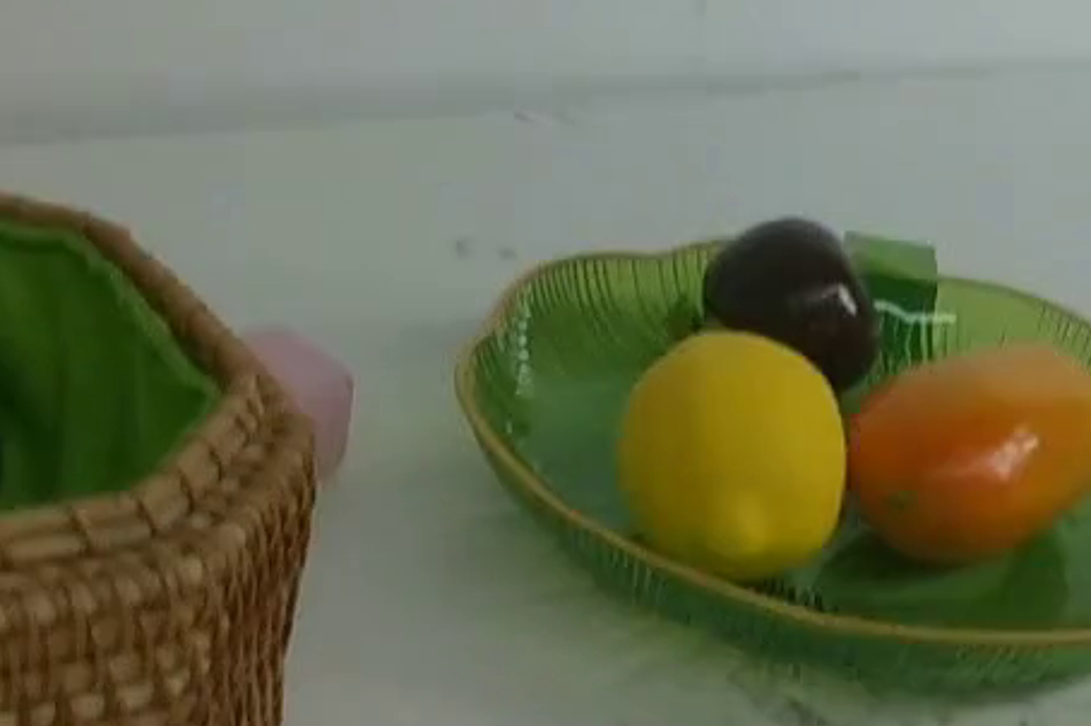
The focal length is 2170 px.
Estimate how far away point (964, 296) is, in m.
0.74
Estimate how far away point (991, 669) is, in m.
0.56
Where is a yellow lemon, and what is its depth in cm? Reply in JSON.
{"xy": [729, 431], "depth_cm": 58.7}
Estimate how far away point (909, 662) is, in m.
0.56
